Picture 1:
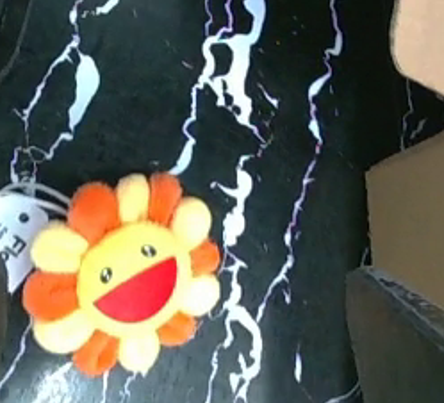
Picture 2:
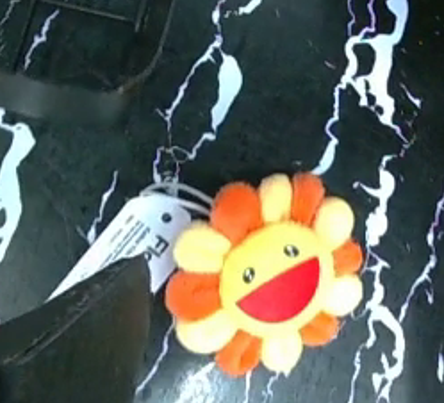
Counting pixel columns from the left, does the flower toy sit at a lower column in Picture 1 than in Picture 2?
Yes
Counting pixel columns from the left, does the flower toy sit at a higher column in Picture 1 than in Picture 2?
No
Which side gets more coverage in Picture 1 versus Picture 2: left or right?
Right
